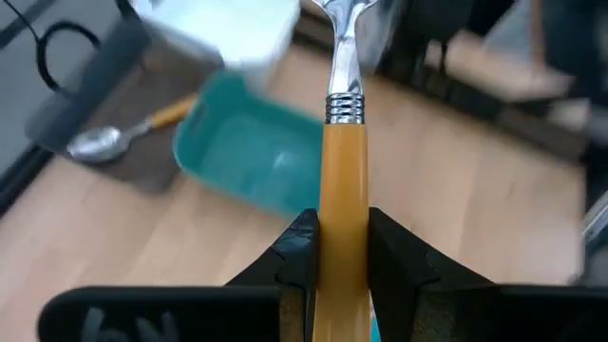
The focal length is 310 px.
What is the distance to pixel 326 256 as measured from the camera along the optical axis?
8.9 centimetres

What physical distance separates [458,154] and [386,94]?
149 mm

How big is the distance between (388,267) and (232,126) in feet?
1.28

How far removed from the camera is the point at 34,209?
1.174 ft

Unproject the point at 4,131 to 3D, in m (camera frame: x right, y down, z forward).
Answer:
(-0.382, -0.053, 0.385)

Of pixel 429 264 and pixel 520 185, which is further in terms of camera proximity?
pixel 520 185

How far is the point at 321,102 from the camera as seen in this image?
1.573 feet

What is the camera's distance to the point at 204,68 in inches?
16.75

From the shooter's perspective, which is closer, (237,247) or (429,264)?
(429,264)

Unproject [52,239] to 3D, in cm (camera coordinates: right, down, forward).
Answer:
(-29.2, 7.6, 35.0)

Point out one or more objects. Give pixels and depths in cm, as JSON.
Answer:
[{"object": "orange-handled utensil", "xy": [343, 161], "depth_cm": 9.2}]

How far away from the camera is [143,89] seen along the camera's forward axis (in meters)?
0.43

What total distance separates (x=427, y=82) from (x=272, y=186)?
12.30 inches

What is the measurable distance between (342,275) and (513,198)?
0.49 metres

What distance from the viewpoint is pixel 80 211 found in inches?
14.38

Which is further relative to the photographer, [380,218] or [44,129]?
[44,129]

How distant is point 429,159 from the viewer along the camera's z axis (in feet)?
1.55

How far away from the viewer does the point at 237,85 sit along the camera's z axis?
15.44 inches
